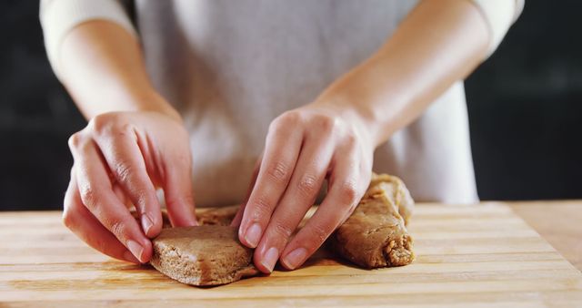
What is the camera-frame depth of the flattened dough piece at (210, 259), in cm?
61.7
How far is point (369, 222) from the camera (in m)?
0.639
